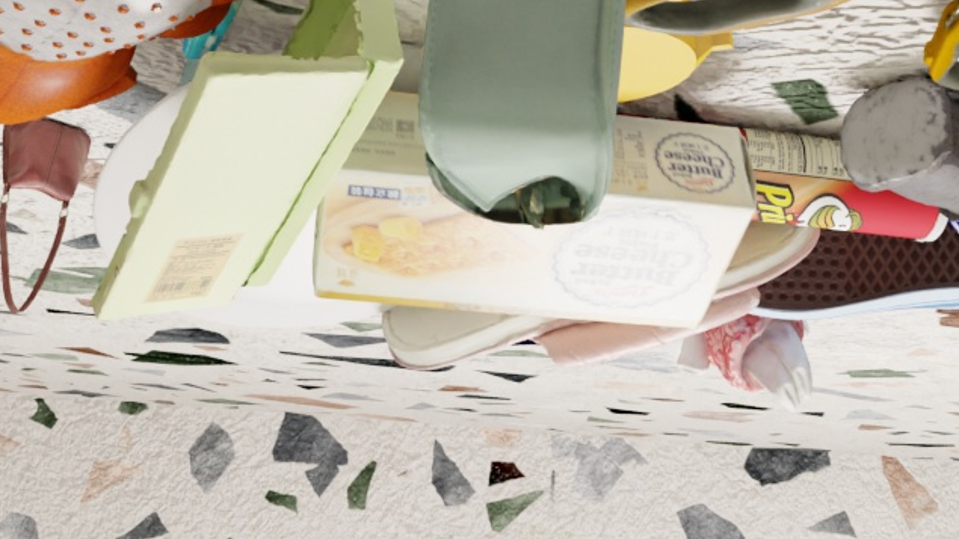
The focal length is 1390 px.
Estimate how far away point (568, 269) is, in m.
0.667
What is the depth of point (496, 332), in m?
0.810
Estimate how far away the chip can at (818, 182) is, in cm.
75.9
